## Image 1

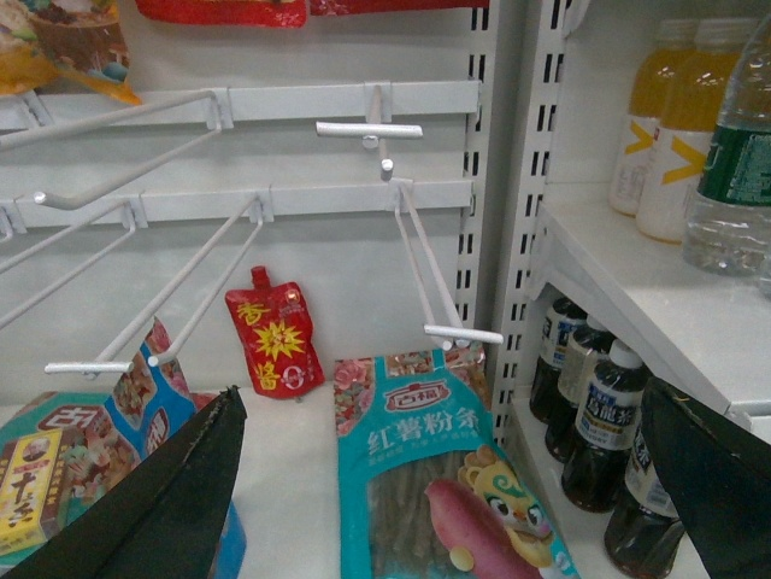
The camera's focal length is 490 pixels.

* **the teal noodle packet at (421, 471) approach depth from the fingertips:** 9.9 inches
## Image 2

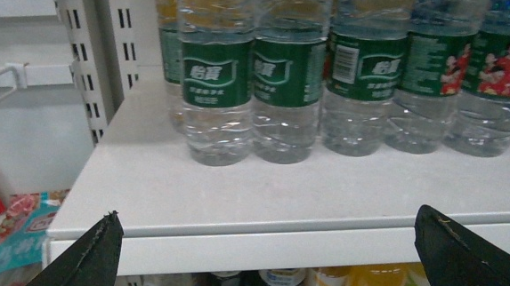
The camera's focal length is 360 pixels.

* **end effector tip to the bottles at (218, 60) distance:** 8.3 inches
